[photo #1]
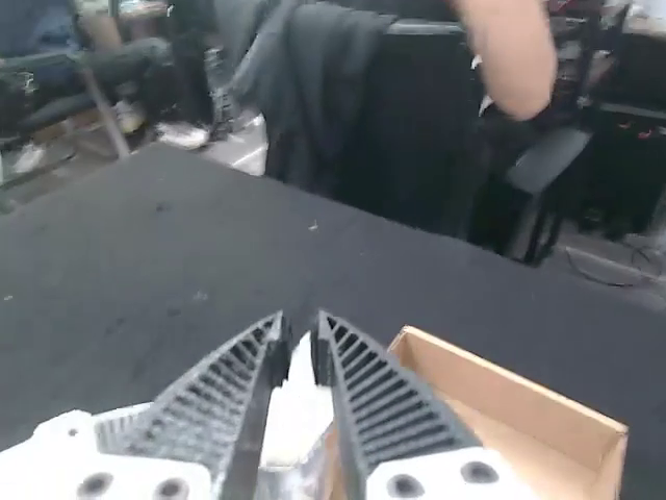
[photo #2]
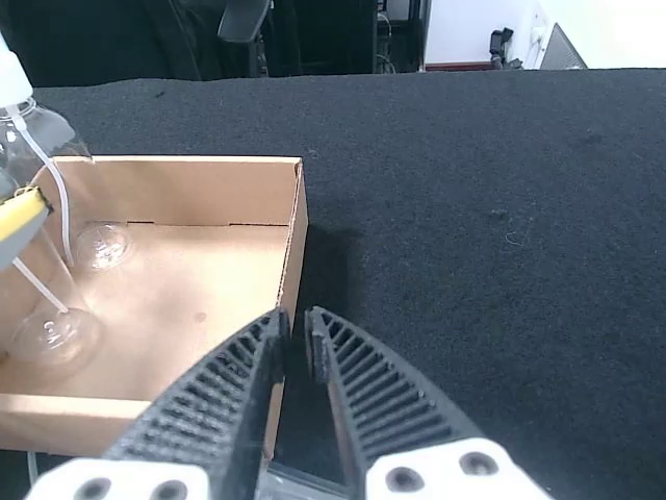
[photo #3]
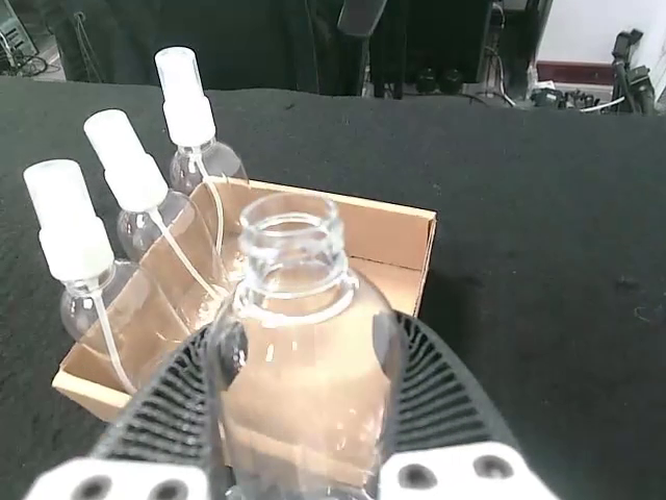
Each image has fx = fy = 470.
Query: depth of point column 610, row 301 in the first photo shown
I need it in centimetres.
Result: ~42.1 centimeters
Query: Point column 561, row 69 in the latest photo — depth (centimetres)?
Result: ~138.6 centimeters
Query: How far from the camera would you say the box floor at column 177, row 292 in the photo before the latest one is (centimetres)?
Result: ~26.1 centimeters
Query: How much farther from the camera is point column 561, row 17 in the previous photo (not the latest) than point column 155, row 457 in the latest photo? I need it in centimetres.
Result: 97.3 centimeters
